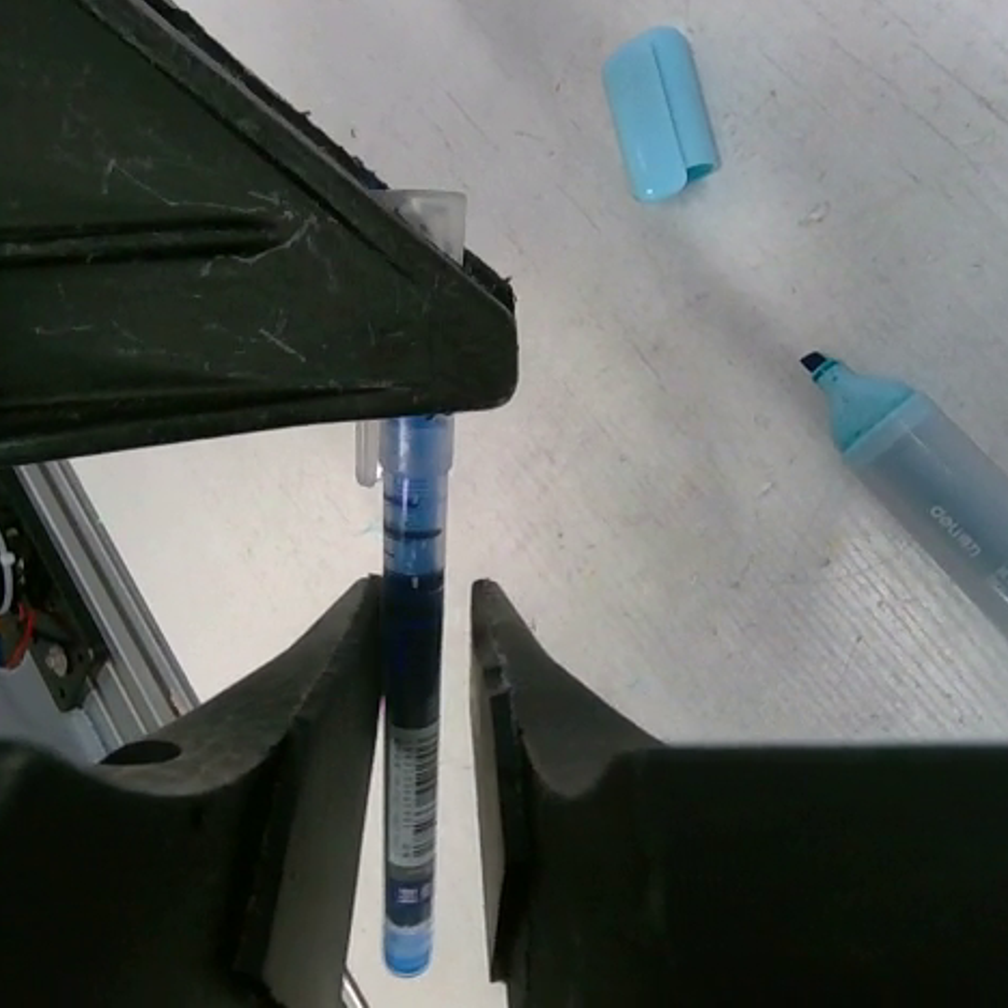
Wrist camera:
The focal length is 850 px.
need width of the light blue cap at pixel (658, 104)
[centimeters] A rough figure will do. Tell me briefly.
Somewhere near 2 centimetres.
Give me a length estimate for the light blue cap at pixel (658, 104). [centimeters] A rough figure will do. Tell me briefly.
Roughly 4 centimetres.
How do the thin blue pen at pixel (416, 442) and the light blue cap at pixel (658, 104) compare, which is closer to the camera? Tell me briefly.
the thin blue pen
